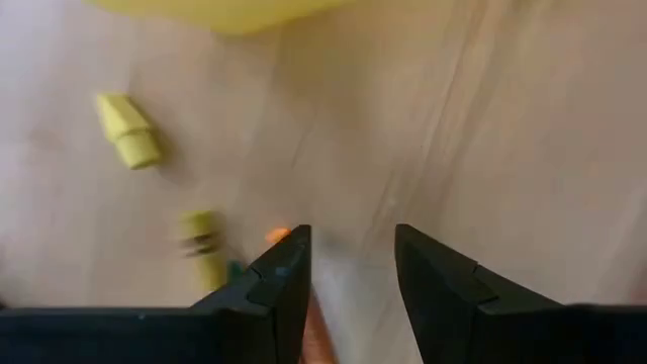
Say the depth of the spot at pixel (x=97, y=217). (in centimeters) It's 10.4 cm away.
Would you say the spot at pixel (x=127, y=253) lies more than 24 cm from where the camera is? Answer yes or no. no
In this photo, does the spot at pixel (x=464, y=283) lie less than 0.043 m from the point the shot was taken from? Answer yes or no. no
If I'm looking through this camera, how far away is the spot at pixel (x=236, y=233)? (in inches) The camera is 4.1 in from the spot at pixel (x=236, y=233).
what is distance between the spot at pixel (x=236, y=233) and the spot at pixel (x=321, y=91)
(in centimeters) Straight line: 5.2 cm.
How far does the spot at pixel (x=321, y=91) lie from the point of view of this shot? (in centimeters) I'd say 9.7 cm.
